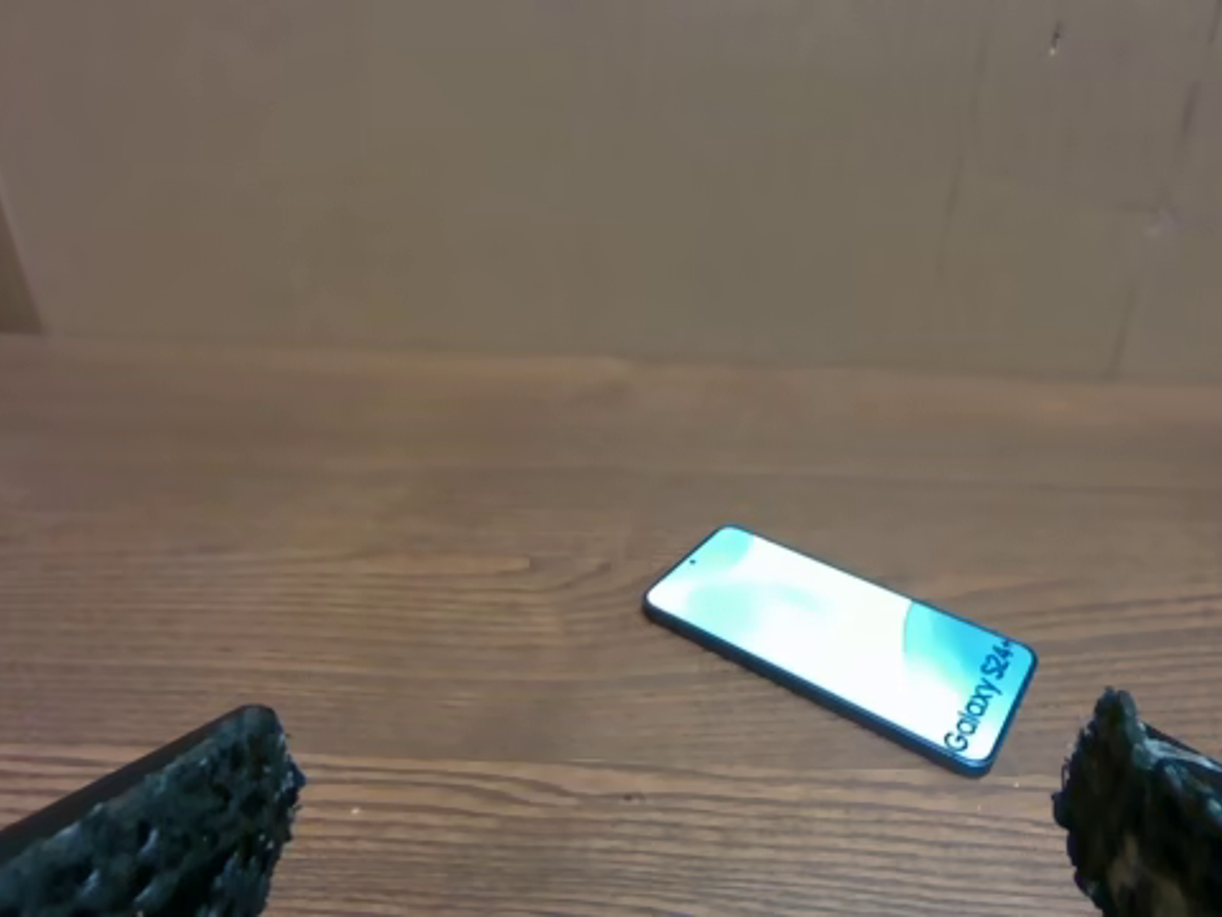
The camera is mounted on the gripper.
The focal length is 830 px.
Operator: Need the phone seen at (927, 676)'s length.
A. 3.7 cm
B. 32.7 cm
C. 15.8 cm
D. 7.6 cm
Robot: C.
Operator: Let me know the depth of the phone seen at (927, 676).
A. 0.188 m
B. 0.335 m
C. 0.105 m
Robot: B.
